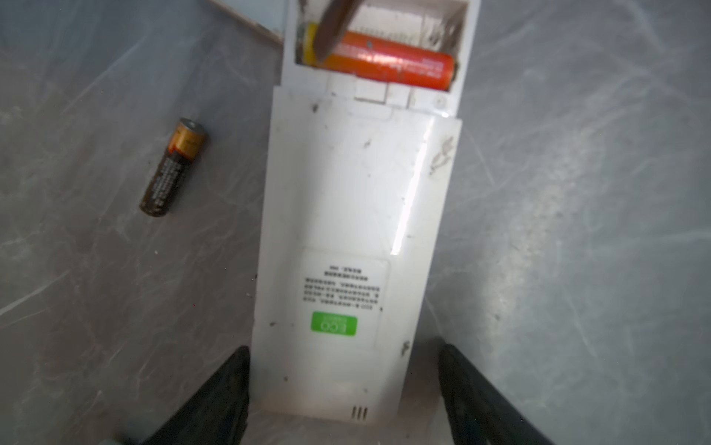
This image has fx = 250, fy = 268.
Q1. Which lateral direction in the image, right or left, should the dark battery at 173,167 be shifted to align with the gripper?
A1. right

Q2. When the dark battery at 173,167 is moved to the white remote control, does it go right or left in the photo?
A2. right

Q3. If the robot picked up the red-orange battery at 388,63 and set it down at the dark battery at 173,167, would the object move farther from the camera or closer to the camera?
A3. farther

